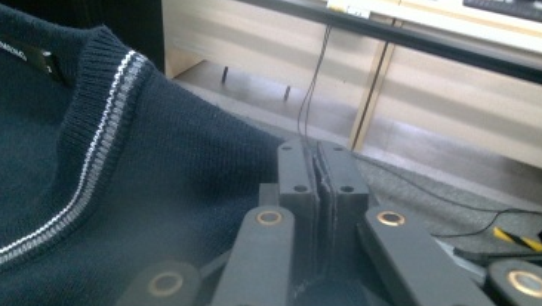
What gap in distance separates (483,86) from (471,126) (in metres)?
0.18

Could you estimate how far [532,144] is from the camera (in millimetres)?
1217

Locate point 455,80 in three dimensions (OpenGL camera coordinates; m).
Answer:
(0.711, 0.280, -1.207)

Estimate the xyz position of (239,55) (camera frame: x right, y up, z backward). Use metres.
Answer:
(-0.153, 0.472, -1.548)

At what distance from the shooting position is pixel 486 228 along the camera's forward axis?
129.5 centimetres

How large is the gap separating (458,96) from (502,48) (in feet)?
0.79

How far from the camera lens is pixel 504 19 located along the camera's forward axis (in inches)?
41.01

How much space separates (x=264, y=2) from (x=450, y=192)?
1.15 m

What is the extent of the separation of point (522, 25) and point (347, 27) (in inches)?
24.70

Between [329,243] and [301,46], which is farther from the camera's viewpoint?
[301,46]

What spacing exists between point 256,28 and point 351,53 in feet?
1.43

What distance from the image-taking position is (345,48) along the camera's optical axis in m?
1.31

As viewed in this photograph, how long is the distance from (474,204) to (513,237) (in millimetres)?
184

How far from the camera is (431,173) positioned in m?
1.52

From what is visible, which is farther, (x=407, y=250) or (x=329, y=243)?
(x=329, y=243)

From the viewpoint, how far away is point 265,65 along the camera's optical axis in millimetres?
1518

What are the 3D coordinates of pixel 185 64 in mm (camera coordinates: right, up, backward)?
(-543, 568, -2056)

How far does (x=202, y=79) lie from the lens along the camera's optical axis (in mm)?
2014

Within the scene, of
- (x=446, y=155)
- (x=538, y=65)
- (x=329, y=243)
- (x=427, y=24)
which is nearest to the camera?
(x=329, y=243)

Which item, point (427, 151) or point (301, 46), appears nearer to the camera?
point (301, 46)

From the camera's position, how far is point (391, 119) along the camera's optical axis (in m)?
1.42

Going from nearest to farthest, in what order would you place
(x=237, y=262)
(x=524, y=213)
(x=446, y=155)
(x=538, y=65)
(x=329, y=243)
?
(x=237, y=262)
(x=329, y=243)
(x=538, y=65)
(x=524, y=213)
(x=446, y=155)

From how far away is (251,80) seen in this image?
6.701ft
